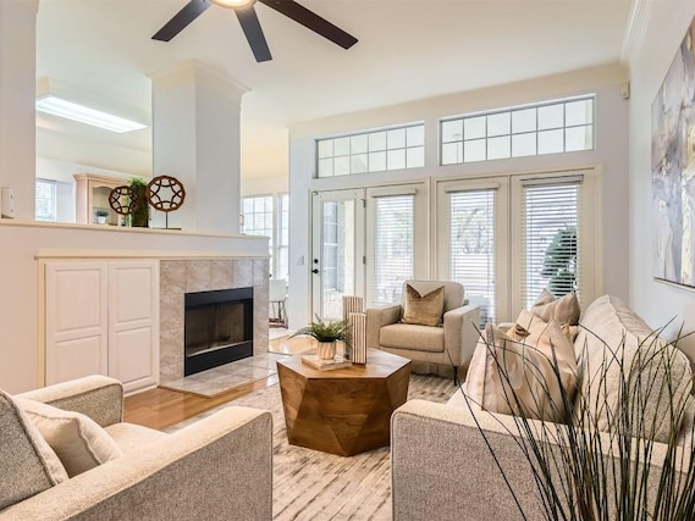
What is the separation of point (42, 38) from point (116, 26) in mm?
683

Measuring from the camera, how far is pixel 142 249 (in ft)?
11.3

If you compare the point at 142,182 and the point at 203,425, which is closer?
the point at 203,425

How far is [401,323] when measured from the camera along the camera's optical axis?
13.4 feet

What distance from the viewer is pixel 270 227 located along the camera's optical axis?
7934mm

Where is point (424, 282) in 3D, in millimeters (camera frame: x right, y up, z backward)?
(740, -212, -4287)

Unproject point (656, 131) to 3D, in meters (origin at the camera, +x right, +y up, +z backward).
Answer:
(1.75, 0.73, -2.55)

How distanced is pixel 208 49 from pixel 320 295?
3106 millimetres

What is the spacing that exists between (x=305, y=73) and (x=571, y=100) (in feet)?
8.57

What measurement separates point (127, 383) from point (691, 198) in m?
3.62

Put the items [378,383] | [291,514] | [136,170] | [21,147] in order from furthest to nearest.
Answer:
[136,170] → [21,147] → [378,383] → [291,514]

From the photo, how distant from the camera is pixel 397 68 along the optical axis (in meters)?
4.14

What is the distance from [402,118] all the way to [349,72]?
112cm

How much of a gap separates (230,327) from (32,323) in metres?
2.01

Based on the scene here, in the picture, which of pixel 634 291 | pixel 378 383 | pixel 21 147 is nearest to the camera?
pixel 378 383

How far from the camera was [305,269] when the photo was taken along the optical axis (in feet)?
18.9

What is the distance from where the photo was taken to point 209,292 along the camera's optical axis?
13.3ft

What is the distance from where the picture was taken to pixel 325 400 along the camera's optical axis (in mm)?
2320

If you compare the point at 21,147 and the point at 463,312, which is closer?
the point at 21,147

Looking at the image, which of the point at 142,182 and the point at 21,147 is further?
the point at 142,182

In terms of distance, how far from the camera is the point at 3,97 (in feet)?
9.30

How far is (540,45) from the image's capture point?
12.3 feet

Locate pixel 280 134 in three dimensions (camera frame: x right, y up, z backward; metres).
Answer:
(-0.94, 1.75, -6.14)
